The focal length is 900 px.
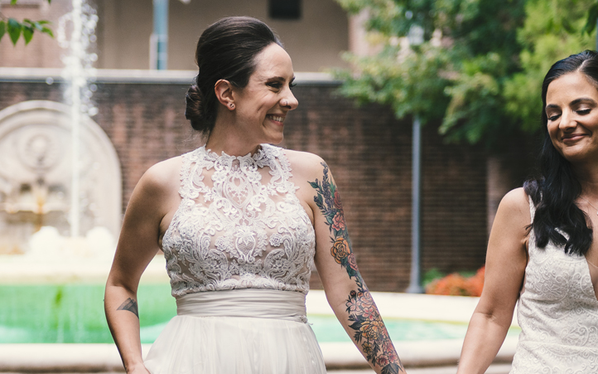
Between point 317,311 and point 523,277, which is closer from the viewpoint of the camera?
point 523,277

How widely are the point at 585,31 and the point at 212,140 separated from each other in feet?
10.7

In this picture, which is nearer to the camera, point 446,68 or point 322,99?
point 446,68

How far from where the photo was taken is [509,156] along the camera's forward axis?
56.9 ft

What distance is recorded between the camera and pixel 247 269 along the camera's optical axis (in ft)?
8.42

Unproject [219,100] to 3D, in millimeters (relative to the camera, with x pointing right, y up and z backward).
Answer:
(-237, 256, -2731)

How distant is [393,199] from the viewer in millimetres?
17988

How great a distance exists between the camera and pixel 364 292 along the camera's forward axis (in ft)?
9.15

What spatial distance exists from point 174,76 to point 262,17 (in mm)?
8962

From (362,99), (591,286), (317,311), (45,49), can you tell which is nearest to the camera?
(591,286)

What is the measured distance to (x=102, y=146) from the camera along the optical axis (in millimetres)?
18128

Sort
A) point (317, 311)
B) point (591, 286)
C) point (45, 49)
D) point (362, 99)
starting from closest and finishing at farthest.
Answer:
1. point (591, 286)
2. point (317, 311)
3. point (362, 99)
4. point (45, 49)

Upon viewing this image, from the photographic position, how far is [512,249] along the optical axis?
260cm

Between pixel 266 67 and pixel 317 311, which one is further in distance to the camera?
pixel 317 311

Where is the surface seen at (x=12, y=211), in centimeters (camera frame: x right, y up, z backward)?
(-556, -49, -1805)

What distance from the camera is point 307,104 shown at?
18046 mm

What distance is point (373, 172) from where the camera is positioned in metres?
18.0

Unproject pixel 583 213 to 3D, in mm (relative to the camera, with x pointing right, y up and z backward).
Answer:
(818, -75, -2542)

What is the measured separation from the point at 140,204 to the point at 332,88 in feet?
50.8

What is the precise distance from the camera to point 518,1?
14.5 metres

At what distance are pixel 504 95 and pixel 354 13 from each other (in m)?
4.13

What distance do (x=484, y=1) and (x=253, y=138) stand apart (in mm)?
12647

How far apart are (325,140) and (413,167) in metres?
2.08
